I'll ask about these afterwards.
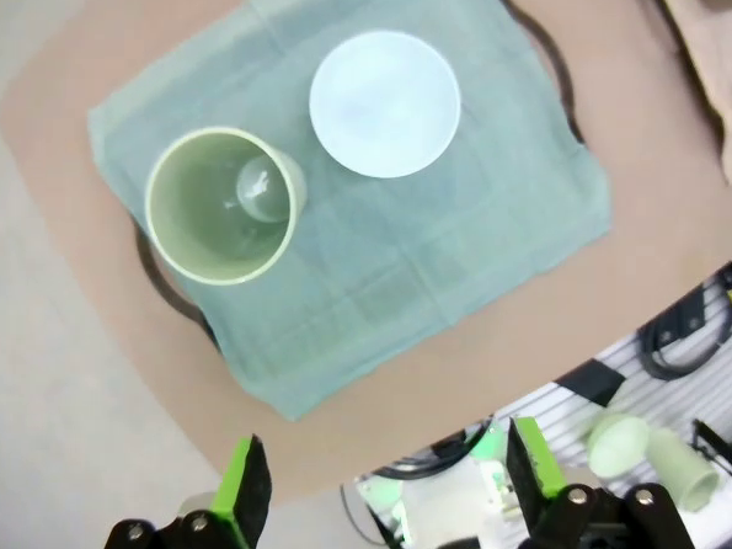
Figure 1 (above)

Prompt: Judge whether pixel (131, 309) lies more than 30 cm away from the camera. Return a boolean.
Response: True

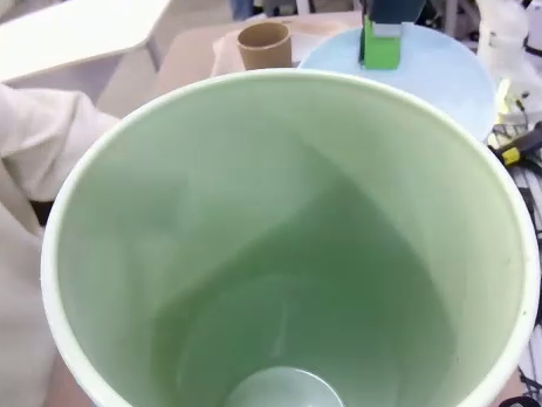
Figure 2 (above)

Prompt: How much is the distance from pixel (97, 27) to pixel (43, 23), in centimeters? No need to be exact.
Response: Around 37 cm.

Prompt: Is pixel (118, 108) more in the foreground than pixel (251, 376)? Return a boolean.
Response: False

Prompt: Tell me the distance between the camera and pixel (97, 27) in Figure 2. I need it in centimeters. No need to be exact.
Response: Around 124 cm.

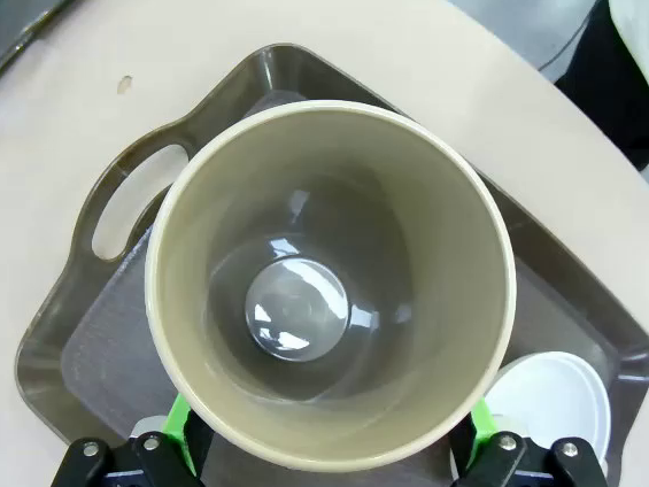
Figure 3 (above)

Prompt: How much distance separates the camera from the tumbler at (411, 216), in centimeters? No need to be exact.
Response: Around 13 cm.

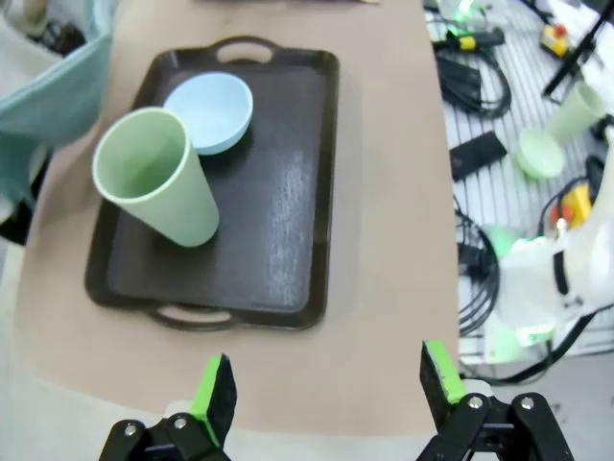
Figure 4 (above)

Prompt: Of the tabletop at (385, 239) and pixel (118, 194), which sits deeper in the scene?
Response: The tabletop at (385, 239).

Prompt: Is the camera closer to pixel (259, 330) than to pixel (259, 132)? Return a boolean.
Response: True

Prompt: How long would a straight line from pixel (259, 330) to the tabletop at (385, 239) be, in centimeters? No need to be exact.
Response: Around 18 cm.

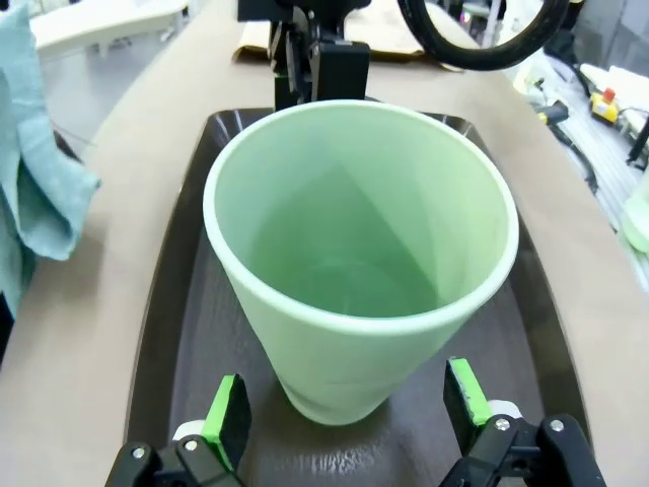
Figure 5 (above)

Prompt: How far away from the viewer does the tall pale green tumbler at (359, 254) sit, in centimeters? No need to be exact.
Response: Around 17 cm.

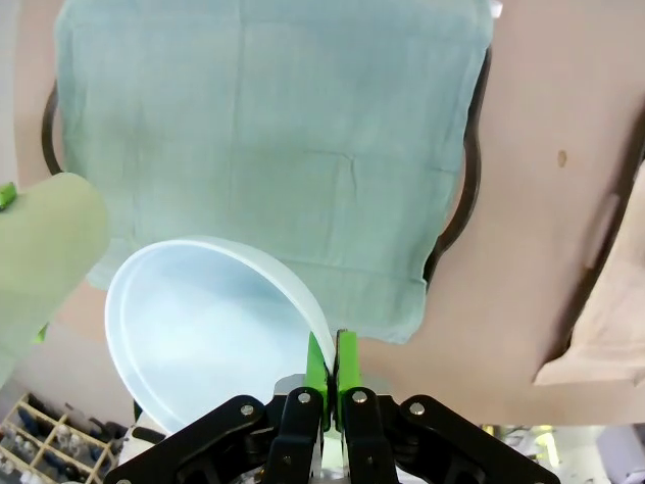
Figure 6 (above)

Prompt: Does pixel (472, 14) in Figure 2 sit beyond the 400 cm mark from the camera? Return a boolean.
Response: False

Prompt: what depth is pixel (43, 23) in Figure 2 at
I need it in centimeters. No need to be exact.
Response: Around 140 cm.

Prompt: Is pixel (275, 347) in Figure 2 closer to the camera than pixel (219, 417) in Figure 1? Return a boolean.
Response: True

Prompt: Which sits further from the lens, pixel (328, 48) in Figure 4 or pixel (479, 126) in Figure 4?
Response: Pixel (479, 126) in Figure 4.

